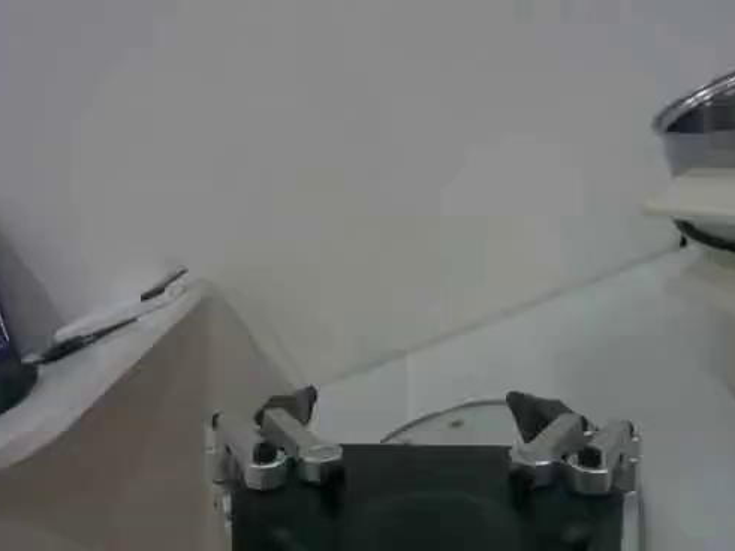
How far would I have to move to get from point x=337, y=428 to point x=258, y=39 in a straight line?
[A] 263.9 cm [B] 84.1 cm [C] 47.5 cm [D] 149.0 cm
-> C
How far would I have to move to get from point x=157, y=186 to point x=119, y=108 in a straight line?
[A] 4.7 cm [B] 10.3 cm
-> B
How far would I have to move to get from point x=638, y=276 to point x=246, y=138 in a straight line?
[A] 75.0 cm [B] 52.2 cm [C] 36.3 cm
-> B
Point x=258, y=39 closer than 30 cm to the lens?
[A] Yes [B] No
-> B
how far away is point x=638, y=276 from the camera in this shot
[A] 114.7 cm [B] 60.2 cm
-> B
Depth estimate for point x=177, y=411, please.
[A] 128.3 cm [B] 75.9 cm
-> B
